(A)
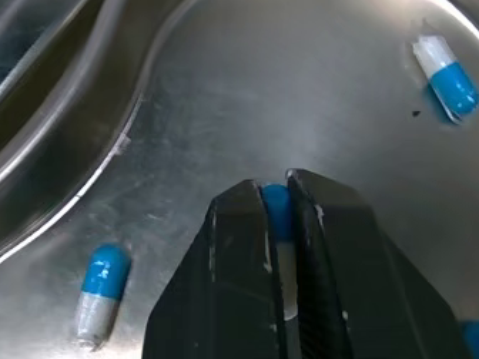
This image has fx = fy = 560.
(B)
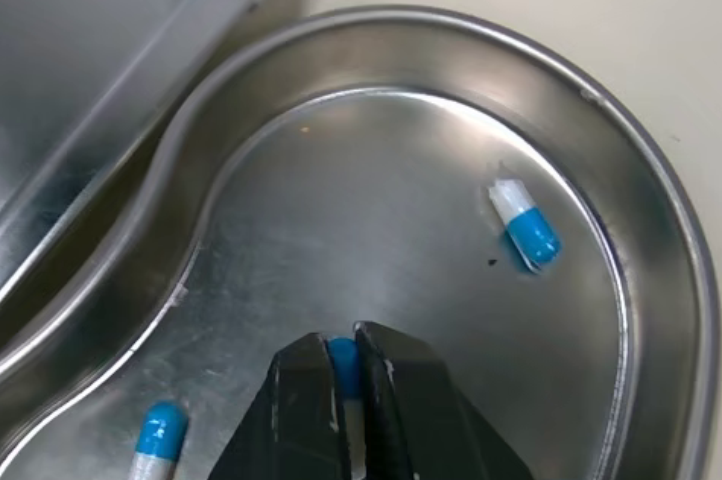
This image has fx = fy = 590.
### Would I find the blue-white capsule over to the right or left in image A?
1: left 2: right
2: right

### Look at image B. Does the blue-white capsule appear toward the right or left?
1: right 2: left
1: right

